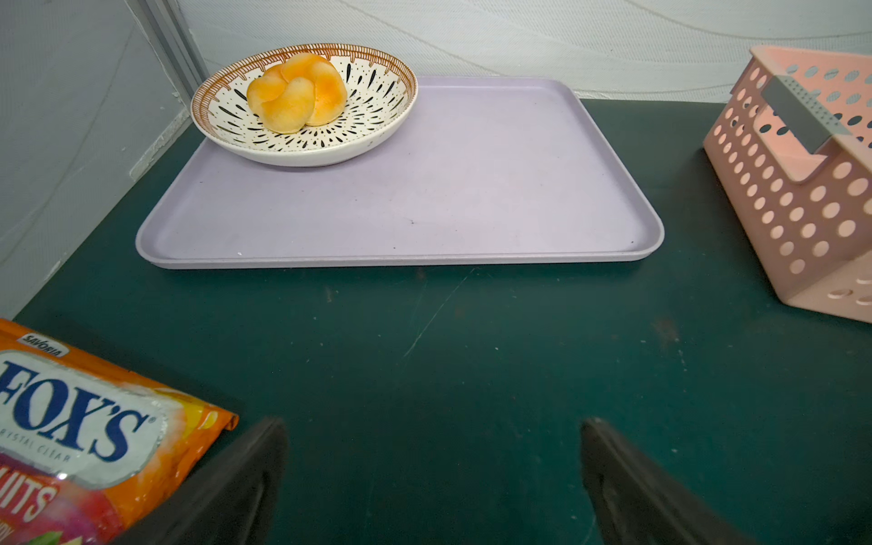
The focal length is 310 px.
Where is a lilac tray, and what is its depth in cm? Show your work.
Location: (471, 189)
Edge pixels: (177, 175), (625, 167)
Size in the image = sqrt((625 - 177)**2 + (175 - 167)**2) = 448 px
True size ~ 38.1 cm
Depth = focal length * true size / size in the image = 310 * 38.1 / 448 = 26.4 cm
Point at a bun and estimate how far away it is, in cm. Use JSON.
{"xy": [298, 91], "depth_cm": 28.0}
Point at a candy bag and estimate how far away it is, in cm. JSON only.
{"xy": [85, 425], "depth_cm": 13.3}
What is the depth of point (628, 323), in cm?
19.2
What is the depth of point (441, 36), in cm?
35.6
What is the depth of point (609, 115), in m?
0.35
